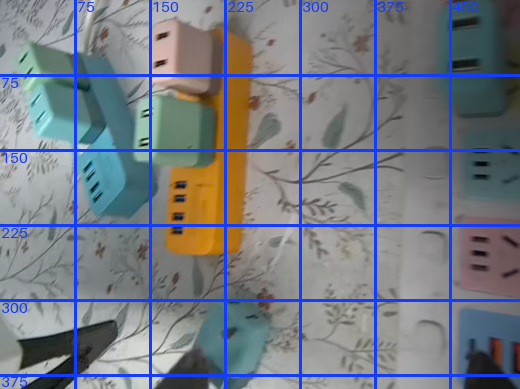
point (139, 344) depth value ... 388 mm
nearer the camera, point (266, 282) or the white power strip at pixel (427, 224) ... The white power strip at pixel (427, 224)
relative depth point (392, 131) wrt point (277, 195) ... -53 mm
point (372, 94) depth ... 268 mm
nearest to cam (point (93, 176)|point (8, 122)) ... Point (93, 176)
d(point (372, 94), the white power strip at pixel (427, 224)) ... 97 mm
